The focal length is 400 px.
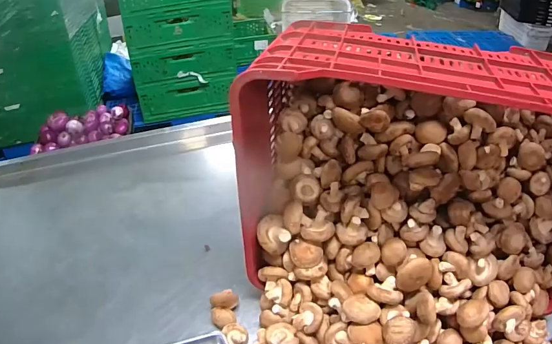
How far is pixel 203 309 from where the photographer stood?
674 millimetres

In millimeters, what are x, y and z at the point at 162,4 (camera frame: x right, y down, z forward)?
(-585, -837, 1835)

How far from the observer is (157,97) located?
2055mm

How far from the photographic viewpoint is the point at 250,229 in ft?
2.02

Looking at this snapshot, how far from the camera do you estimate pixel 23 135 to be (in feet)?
7.16

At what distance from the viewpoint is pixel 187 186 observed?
0.89 metres

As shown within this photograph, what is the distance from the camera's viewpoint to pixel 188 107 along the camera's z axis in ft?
6.89

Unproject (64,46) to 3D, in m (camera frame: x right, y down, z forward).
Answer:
(-1.165, -0.664, 1.882)

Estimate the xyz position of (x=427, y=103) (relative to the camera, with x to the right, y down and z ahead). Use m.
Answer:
(0.236, -0.105, 0.583)

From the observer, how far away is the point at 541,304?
57.6 centimetres

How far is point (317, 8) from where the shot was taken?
2362mm

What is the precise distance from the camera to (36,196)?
2.834 ft
